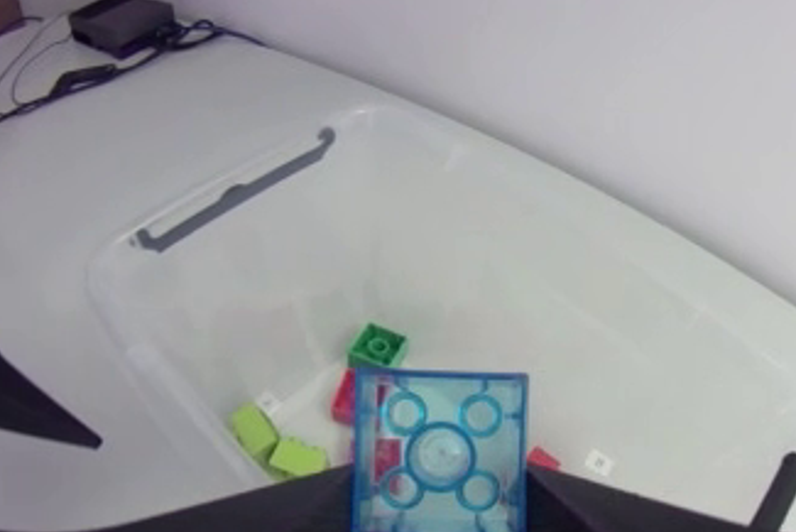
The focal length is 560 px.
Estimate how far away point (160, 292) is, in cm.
24.9
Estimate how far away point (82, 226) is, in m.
0.470
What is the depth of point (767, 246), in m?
0.464
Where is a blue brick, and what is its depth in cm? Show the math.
Location: (442, 462)
Edges: (352, 453), (526, 459)
Size in the image = sqrt((526 - 352)^2 + (459 - 453)^2) = 174 px
Actual size: about 3.1 cm
Depth = focal length * actual size / size in the image = 560 * 3.1 / 174 = 10.0 cm
